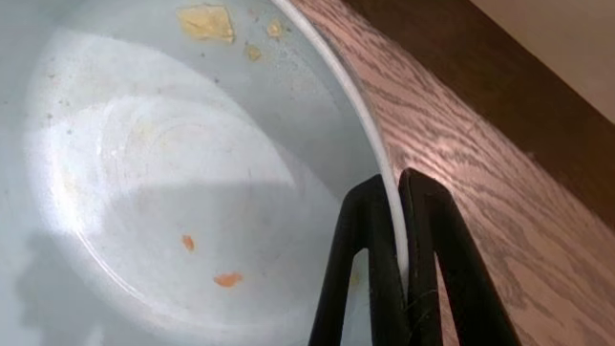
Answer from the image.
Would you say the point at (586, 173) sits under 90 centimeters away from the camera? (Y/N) Y
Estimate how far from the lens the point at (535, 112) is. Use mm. 668
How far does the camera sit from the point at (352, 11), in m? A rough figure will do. 0.69
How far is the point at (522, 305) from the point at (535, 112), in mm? 210
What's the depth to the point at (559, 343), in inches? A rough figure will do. 25
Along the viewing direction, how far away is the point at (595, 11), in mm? 438
